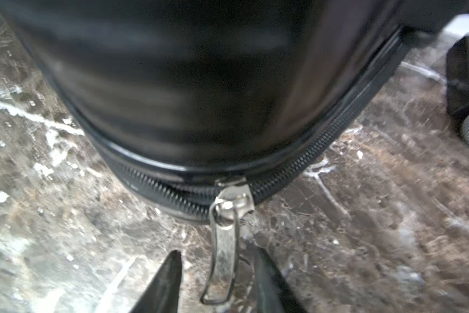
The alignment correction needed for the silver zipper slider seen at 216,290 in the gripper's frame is 1 mm right and 60 mm down.
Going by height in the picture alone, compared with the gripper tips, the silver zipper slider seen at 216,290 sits lower.
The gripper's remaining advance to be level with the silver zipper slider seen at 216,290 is 17 mm.
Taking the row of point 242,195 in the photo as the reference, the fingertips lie below it.
